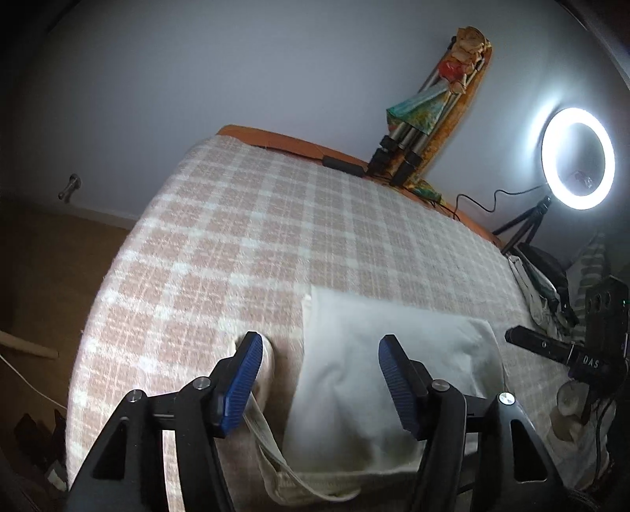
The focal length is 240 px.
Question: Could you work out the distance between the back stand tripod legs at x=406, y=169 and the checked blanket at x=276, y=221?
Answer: about 26.3 centimetres

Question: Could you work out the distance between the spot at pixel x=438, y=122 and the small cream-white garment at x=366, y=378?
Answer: about 37.1 centimetres

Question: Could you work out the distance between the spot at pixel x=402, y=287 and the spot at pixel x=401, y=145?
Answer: about 24.9 centimetres

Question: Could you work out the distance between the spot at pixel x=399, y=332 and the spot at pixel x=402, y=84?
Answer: about 37.6 centimetres

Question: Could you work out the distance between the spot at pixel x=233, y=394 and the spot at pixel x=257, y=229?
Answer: about 16.6 centimetres

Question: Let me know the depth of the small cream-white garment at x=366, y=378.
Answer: about 16.0 centimetres

